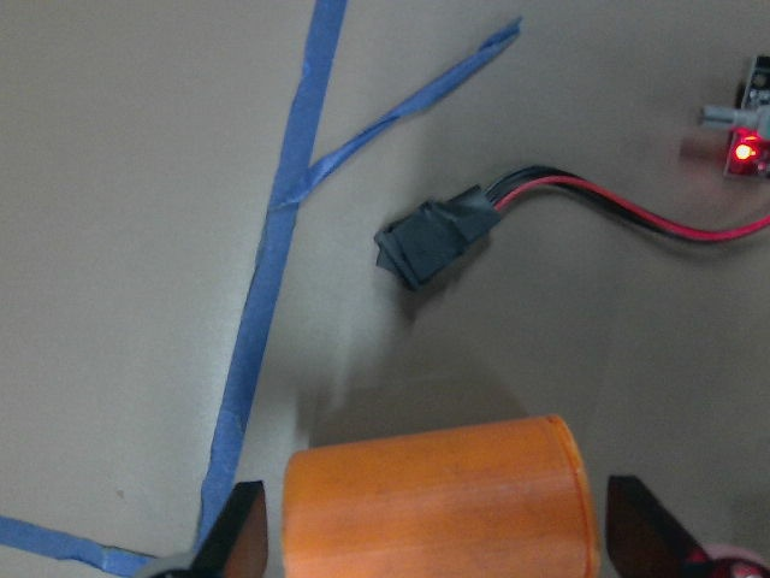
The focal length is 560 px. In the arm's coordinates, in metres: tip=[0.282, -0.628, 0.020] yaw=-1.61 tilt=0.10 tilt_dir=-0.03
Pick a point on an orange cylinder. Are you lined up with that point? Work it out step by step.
Orange cylinder: at (439, 494)
Where the gripper would land: (431, 491)
Error right in the image ≈ 0.001 m
Error up in the image ≈ 0.005 m
Image right, in the arm's axes = (cos(yaw), sin(yaw)) = (cos(-1.61), sin(-1.61)) = (-0.039, -0.999)
Image up, in the arm's axes = (-sin(yaw), cos(yaw)) = (0.999, -0.039)
Move = error right * image right + error up * image up = 0.001 * (-0.039, -0.999) + 0.005 * (0.999, -0.039) = (0.005, -0.001) m
Goal = tip + move = (0.282, -0.628) + (0.005, -0.001) = (0.287, -0.629) m
Distance to move = sqrt(0.005^2 + (-0.001)^2) = 0.005 m
Lined up (within 0.02 m)? 0.005 < 0.02, so yes
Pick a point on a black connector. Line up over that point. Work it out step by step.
Black connector: at (433, 241)
Where the gripper would land: (431, 491)
Error right in the image ≈ 0.002 m
Error up in the image ≈ 0.072 m
Image right, in the arm's axes = (cos(yaw), sin(yaw)) = (cos(-1.61), sin(-1.61)) = (-0.039, -0.999)
Image up, in the arm's axes = (-sin(yaw), cos(yaw)) = (0.999, -0.039)
Move = error right * image right + error up * image up = 0.002 * (-0.039, -0.999) + 0.072 * (0.999, -0.039) = (0.072, -0.005) m
Goal = tip + move = (0.282, -0.628) + (0.072, -0.005) = (0.354, -0.633) m
Distance to move = sqrt(0.072^2 + (-0.005)^2) = 0.072 m
Lined up before the move (within 0.02 m)? 0.072 >= 0.02, so no
